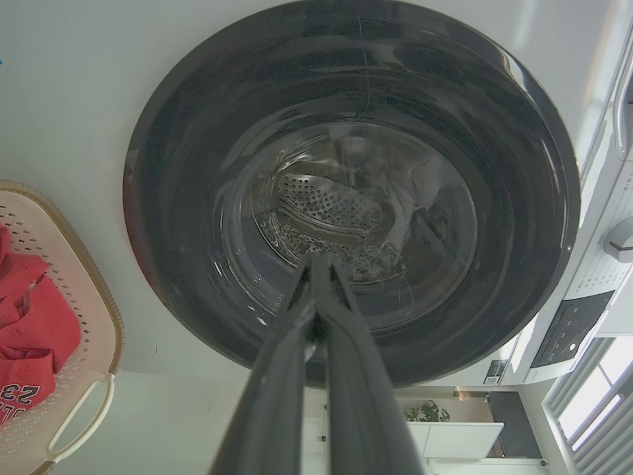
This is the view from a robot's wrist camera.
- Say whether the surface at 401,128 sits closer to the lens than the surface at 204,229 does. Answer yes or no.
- Yes
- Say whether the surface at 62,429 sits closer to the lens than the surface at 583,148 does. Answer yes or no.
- No
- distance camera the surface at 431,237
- 15.2 inches
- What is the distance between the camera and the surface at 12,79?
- 12.5 inches
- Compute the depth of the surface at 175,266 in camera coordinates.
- 15.4 inches
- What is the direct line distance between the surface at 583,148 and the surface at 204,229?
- 15.8 inches
